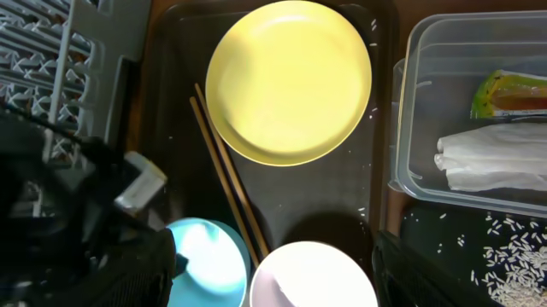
**Which direction, left or right, aligns the end effector with the yellow plate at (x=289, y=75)?**
right

**How far forward along the gripper's pointing direction does the yellow plate sit relative to the gripper's fingertips, in centimetres? Digits only.**
25.7

